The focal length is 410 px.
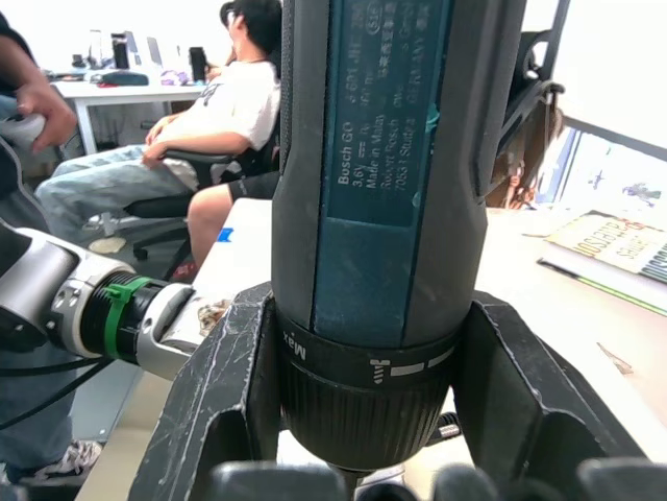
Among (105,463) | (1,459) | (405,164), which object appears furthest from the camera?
(1,459)

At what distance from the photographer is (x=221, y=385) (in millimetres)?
60

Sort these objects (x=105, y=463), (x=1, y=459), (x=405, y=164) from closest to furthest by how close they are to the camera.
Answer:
1. (x=405, y=164)
2. (x=105, y=463)
3. (x=1, y=459)

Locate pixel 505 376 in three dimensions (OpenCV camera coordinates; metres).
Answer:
(0.027, 0.020, 0.064)

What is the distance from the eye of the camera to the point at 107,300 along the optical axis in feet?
0.824

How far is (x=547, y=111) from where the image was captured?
3.887 feet

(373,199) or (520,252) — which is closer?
(373,199)

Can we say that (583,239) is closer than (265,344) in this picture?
No

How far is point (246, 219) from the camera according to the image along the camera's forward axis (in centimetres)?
60.8

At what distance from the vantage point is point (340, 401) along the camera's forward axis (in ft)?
0.236

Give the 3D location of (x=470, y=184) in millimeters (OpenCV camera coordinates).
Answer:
(21, -10, 63)

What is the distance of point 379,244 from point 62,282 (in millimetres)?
268

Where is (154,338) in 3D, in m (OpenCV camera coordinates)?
(-0.108, 0.055, 0.243)

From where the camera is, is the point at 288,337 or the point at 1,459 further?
the point at 1,459

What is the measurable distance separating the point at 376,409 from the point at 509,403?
22 mm

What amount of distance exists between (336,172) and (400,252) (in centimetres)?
1.5

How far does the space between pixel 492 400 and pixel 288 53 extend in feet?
0.213

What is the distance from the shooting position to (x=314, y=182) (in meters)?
0.062

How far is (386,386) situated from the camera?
0.069 metres

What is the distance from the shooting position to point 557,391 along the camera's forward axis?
5.9 cm

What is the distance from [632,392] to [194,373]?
14.81 inches

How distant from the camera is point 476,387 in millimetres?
74

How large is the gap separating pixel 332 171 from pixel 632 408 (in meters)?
0.359
